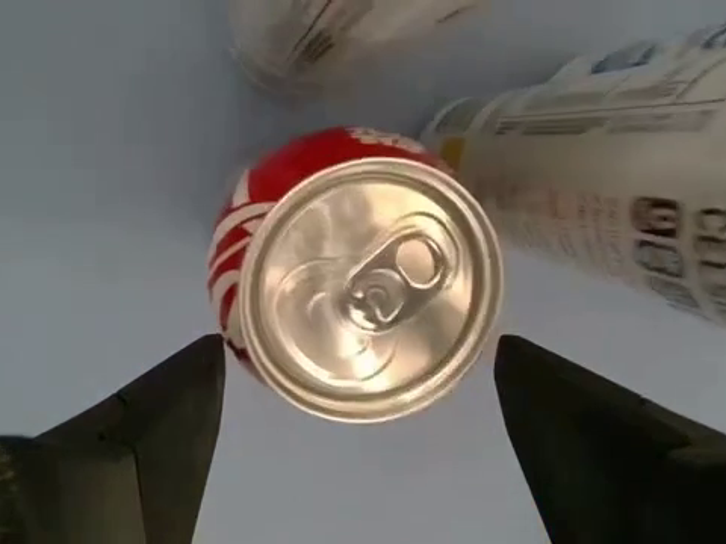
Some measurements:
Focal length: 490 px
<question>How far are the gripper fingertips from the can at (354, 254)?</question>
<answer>About 2.5 cm</answer>
